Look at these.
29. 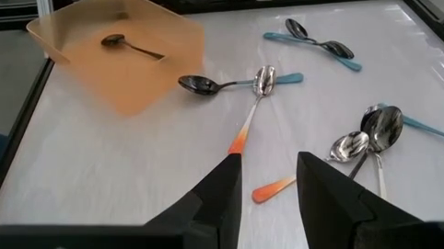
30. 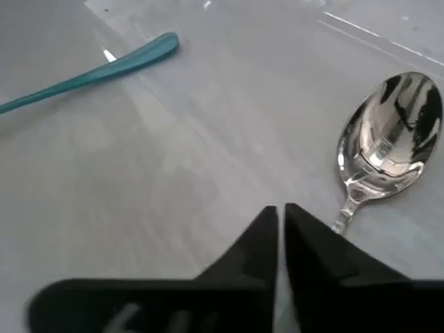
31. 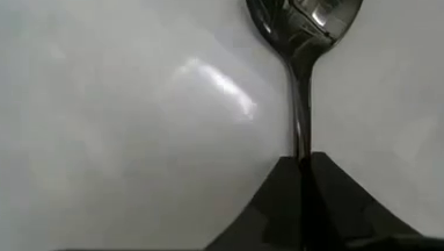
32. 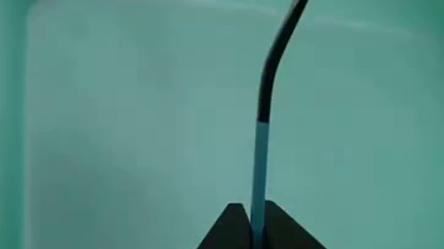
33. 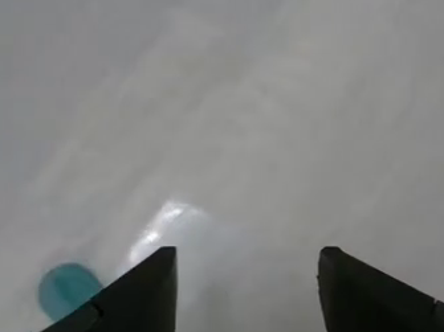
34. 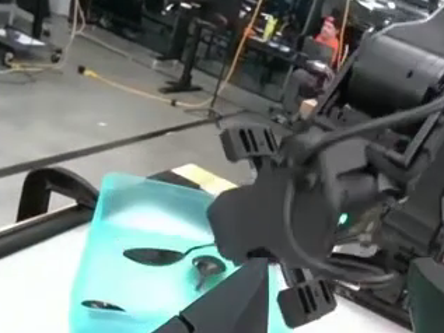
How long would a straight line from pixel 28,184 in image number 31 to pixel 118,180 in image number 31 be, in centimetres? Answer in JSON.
{"value_cm": 2.0}

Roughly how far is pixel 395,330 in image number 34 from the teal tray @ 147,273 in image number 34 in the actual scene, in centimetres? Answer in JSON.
{"value_cm": 30.5}

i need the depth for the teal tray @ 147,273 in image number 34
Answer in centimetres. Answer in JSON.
{"value_cm": 50.0}

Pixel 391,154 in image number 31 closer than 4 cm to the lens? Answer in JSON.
{"value": false}

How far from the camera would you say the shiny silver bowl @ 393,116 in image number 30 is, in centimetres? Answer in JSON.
{"value_cm": 11.3}

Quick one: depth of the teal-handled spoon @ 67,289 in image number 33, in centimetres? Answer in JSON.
{"value_cm": 14.6}

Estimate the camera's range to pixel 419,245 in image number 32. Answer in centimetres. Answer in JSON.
{"value_cm": 21.9}

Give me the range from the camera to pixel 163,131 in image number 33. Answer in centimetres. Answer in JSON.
{"value_cm": 16.4}

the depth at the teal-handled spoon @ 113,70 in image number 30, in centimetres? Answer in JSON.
{"value_cm": 15.9}

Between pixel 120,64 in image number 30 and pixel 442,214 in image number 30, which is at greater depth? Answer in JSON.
{"value": "pixel 120,64 in image number 30"}

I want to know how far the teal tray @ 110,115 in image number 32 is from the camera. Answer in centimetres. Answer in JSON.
{"value_cm": 16.3}

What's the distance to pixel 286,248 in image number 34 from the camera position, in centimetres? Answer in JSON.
{"value_cm": 26.0}

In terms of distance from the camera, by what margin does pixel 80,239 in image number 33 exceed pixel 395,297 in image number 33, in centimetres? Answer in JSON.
{"value_cm": 7.6}

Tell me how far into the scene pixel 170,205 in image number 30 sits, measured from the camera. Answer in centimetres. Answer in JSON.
{"value_cm": 11.3}

